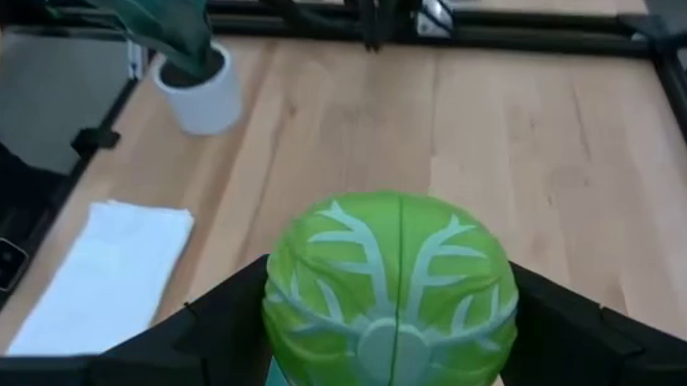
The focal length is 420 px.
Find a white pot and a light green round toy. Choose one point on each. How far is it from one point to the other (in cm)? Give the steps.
White pot: at (206, 104), depth ~ 51.7 cm
Light green round toy: at (390, 301), depth ~ 7.5 cm
Difference across the image ~ 21.7 cm
Depth difference = 51.7 - 7.5 = 44.2 cm
Total distance = sqrt(difference across the image**2 + depth difference**2) = sqrt(21.7**2 + 44.2**2) = 49.2 cm
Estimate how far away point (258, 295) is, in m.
0.084
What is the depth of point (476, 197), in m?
0.486
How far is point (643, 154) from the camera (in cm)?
51.2
